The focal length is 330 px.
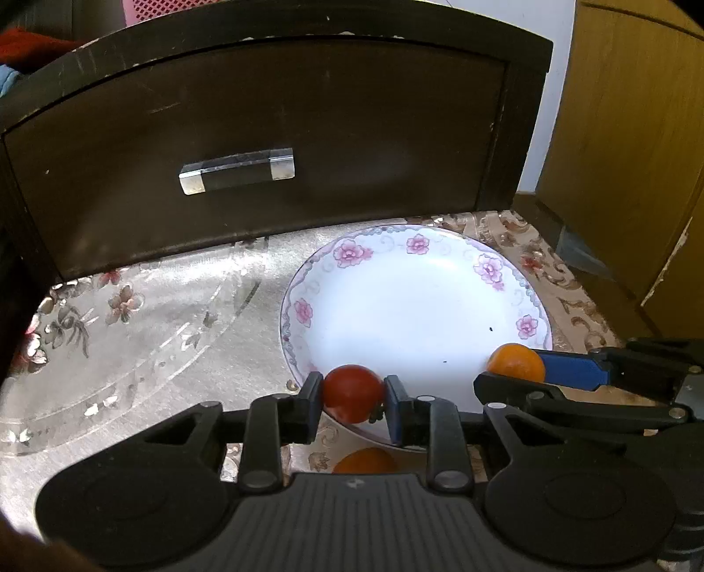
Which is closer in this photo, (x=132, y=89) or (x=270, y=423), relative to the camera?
(x=270, y=423)

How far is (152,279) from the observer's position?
25.0cm

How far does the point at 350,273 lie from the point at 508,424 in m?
0.183

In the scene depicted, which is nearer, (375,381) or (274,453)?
(274,453)

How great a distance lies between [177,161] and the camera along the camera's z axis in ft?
0.683

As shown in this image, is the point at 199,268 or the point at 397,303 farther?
the point at 199,268

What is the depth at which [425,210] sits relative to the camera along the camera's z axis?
297mm

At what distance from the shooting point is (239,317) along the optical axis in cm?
23.6

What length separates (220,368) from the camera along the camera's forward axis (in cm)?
20.8

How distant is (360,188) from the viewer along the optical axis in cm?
26.7

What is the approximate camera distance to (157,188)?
0.715 ft

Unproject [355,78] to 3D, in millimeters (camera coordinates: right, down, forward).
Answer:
(1, -163, 197)

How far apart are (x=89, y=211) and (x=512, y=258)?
38.8cm

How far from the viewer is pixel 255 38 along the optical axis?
15.7 centimetres

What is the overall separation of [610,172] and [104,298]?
879mm

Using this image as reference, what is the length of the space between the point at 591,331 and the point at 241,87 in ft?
1.095

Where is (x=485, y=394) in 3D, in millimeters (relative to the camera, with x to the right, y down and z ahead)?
(66, 45, 151)

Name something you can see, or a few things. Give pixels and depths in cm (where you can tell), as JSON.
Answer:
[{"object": "white flowered plate", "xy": [409, 264], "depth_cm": 25.8}, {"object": "wooden cabinet", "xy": [625, 132]}, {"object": "metal handle", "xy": [236, 170], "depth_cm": 21.3}, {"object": "red tomato", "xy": [352, 392], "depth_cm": 13.4}, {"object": "orange", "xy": [515, 362], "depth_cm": 15.1}]
